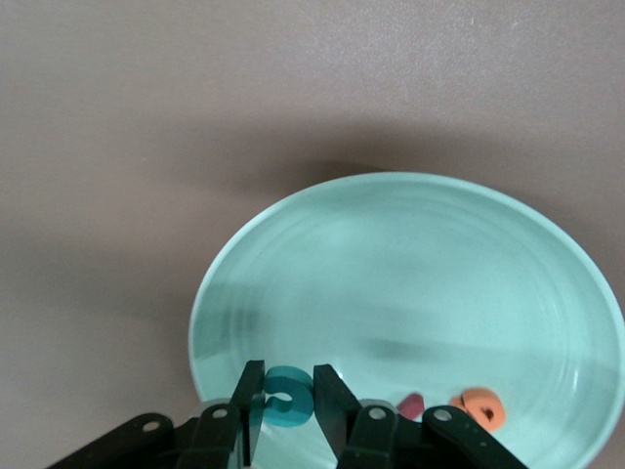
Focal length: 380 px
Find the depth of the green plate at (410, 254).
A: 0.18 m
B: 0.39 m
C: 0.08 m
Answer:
A
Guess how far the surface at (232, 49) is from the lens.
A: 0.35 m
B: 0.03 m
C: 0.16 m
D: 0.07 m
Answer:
C
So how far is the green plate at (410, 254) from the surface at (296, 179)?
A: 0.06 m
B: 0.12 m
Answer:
A
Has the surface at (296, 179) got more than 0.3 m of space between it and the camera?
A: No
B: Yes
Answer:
A
